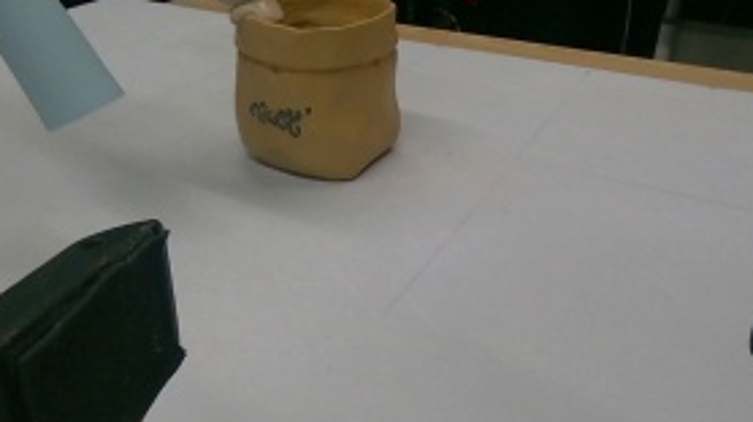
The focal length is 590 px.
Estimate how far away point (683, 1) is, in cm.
152.6
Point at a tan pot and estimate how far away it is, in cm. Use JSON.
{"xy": [318, 85], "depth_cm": 26.6}
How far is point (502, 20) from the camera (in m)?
1.855
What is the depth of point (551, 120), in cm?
34.9
